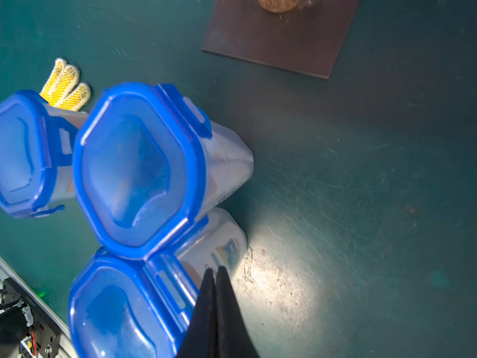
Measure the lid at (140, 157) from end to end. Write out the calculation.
Actual size ≈ 8.7 cm
Endpoints: (130, 258), (148, 85)
Size in pixels = sqrt((148 - 130)^2 + (258 - 85)^2) = 174 px
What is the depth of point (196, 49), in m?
0.25
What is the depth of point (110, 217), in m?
0.12
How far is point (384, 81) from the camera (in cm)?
17.7
